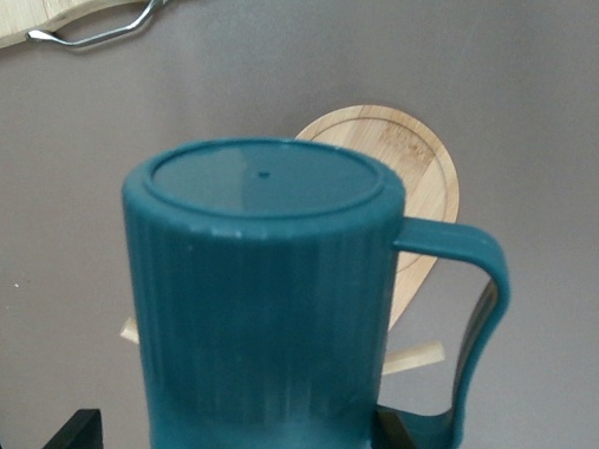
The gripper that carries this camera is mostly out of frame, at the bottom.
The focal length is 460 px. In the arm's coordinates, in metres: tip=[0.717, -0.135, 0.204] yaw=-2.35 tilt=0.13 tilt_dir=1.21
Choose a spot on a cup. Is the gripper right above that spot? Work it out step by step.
Cup: at (266, 241)
Where the gripper would land: (237, 438)
Gap right in the image: about 0.018 m
Gap up in the image: about 0.076 m
Image right, in the arm's axes = (cos(yaw), sin(yaw)) = (cos(-2.35), sin(-2.35)) = (-0.703, -0.711)
Image up, in the arm's axes = (-sin(yaw), cos(yaw)) = (0.711, -0.703)
Move = gap right * image right + gap up * image up = 0.018 * (-0.703, -0.711) + 0.076 * (0.711, -0.703) = (0.041, -0.066) m
New position = tip + move = (0.717, -0.135) + (0.041, -0.066) = (0.758, -0.201) m
Length of the move = sqrt(0.041^2 + (-0.066)^2) = 0.078 m
Lined up (within 0.02 m)? 0.078 >= 0.02, so no
